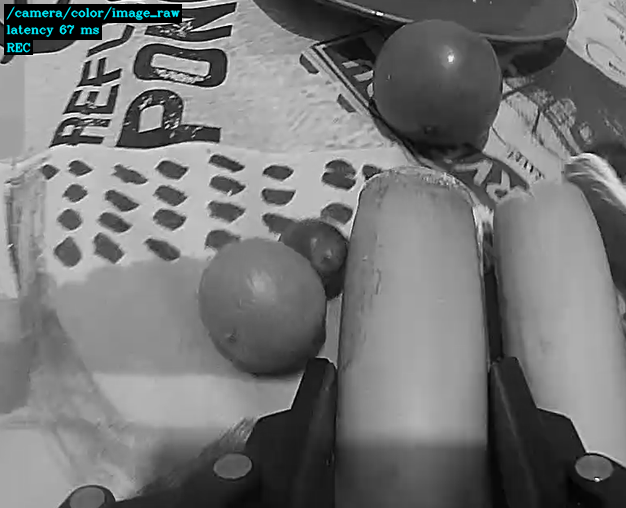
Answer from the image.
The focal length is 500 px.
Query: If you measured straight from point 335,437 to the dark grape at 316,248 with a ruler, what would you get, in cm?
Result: Approximately 5.2 centimetres.
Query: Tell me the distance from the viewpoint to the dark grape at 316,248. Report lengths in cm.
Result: Approximately 13.7 centimetres.
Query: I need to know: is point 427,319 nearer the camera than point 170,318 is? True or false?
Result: True.
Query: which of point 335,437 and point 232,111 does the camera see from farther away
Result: Point 232,111.
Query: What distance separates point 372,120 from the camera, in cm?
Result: Approximately 18.6 centimetres.
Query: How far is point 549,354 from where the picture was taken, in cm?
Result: Approximately 11.1 centimetres.
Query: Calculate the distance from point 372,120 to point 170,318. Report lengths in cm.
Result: Approximately 10.5 centimetres.
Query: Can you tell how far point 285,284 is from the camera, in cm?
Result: Approximately 12.0 centimetres.
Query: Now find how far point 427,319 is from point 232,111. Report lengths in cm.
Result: Approximately 11.5 centimetres.
